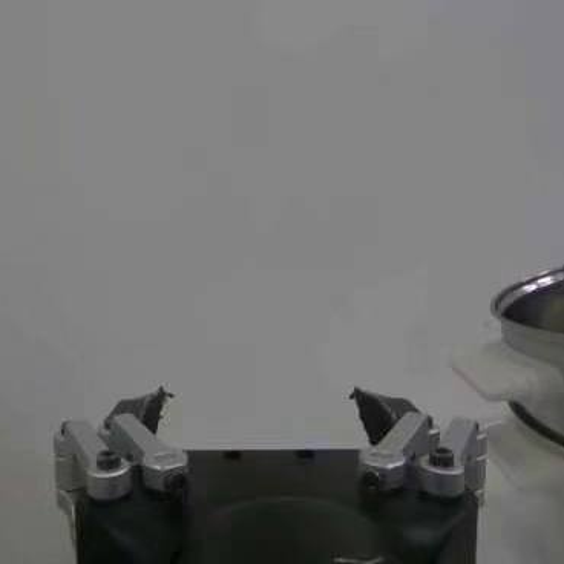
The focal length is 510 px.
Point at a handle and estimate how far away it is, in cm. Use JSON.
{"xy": [504, 374], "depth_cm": 32.6}
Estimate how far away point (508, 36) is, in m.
0.597
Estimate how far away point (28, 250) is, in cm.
62.4
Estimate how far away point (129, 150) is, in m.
0.609
